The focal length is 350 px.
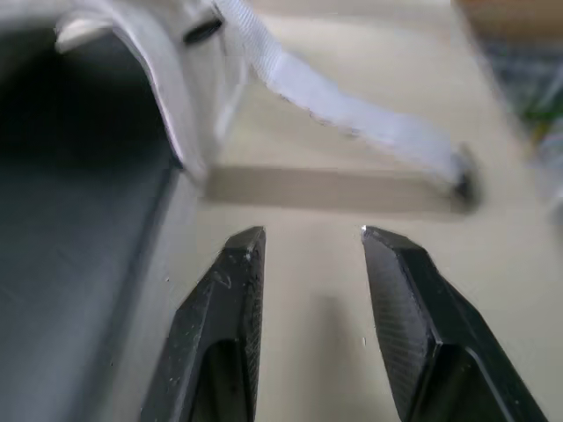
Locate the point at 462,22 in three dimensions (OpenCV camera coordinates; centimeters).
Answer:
(14.1, -14.8, 26.7)

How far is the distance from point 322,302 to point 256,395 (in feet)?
0.09

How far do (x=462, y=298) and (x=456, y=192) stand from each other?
8.8 centimetres

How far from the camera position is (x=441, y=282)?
0.07m

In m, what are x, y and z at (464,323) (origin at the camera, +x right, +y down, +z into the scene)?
(0.032, 0.020, 0.061)

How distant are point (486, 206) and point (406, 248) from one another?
8.4cm

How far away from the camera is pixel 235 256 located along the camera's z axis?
0.246 feet

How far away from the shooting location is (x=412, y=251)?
2.96 inches

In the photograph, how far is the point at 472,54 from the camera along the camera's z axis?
23.8 centimetres

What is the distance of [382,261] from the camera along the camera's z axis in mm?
81

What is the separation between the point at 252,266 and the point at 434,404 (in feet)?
0.14

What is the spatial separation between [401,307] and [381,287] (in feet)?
0.04

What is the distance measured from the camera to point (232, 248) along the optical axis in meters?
0.08

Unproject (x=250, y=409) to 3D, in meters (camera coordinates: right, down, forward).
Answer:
(-0.006, 0.039, 0.067)

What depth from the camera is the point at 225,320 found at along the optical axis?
0.06m

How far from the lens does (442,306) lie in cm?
6.3

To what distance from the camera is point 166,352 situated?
59 millimetres
